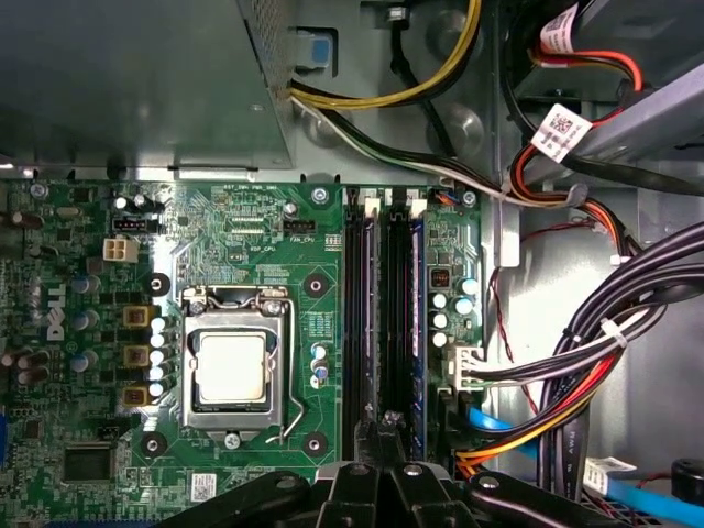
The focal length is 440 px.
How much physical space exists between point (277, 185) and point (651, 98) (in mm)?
151

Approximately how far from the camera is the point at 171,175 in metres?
0.22

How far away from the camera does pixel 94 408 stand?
0.20 metres

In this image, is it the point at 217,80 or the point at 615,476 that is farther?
the point at 615,476

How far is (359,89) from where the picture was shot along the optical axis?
8.94 inches

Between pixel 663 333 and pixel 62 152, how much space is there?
31.8 cm

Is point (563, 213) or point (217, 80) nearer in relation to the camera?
point (217, 80)

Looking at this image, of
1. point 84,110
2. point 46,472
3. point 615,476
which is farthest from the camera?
point 46,472

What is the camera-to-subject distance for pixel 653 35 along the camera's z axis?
6.55 inches

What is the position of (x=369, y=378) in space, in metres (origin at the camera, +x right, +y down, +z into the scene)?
(0.009, 0.052, 0.207)

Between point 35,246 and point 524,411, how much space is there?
253mm

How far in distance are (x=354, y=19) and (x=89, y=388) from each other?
228mm

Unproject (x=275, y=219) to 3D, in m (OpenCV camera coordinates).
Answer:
(-0.036, -0.025, 0.212)

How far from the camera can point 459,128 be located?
0.750ft

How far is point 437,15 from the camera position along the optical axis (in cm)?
23.0

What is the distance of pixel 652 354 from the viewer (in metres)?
0.24

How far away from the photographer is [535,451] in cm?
17.2

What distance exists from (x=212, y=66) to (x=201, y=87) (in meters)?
0.01

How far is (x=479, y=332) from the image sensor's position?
0.21 metres

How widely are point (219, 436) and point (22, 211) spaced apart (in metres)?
0.14

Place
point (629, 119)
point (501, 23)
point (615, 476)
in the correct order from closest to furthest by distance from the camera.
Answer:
point (629, 119), point (615, 476), point (501, 23)

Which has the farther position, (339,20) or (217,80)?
(339,20)

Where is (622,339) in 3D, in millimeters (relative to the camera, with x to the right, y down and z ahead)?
(98, 25, 156)
